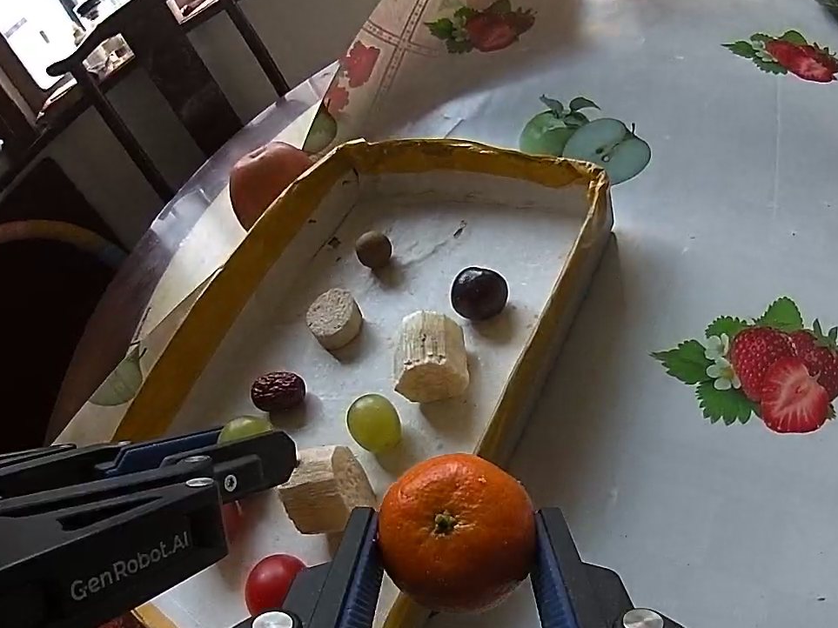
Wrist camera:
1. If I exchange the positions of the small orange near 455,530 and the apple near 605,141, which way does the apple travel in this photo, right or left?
Left.
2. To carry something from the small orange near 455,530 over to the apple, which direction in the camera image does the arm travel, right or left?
Right.
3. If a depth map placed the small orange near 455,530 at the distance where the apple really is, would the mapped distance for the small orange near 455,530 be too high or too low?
Too high.
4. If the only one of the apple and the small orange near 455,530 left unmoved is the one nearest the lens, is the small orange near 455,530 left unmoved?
Yes.
